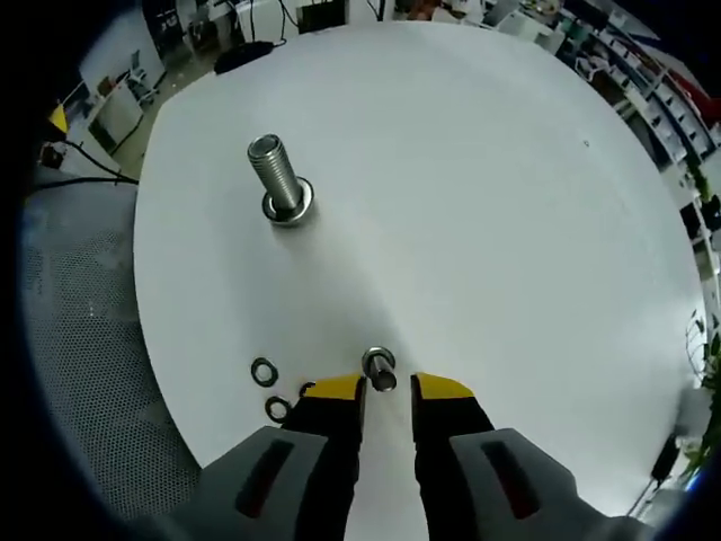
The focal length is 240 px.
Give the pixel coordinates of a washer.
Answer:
[304,388]

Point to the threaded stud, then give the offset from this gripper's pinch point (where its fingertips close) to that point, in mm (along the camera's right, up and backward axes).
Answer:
(275,178), offset (-67, 106, 11)

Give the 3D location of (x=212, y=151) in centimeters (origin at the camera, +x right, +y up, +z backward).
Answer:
(-17.0, 12.4, -18.1)

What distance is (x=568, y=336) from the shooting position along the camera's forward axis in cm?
14.7

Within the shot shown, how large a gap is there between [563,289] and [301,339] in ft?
0.690

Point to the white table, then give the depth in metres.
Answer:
(506, 225), 0.170 metres

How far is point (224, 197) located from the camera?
0.543 feet

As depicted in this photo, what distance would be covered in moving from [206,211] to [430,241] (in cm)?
18.5

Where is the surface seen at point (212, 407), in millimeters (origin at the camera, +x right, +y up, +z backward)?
(-119, -99, -121)

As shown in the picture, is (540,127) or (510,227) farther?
(540,127)

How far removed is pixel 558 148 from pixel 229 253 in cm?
37.8

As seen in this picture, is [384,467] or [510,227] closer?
[384,467]

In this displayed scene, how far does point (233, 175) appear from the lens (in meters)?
0.172

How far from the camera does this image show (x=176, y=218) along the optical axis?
15.9 centimetres

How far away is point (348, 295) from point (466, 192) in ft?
0.404

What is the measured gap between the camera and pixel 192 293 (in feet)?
0.468

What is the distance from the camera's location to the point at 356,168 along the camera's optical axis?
17.6 centimetres

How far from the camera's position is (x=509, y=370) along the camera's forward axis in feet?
0.458

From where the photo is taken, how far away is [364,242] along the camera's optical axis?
15.9 cm

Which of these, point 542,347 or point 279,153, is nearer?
point 279,153
